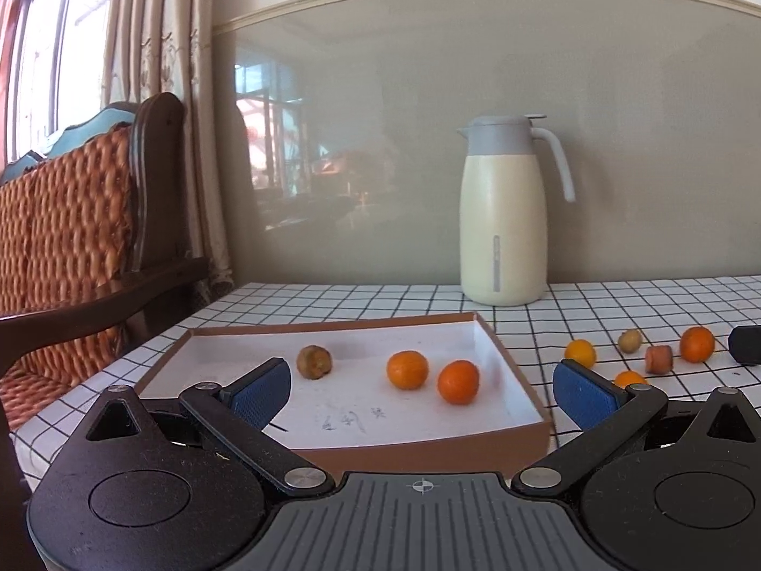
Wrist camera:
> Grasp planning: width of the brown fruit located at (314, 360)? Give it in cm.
3.8 cm
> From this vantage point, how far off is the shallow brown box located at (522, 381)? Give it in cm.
30.0 cm
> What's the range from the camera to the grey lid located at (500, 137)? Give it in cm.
53.4 cm
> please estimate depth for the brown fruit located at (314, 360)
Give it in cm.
39.1 cm
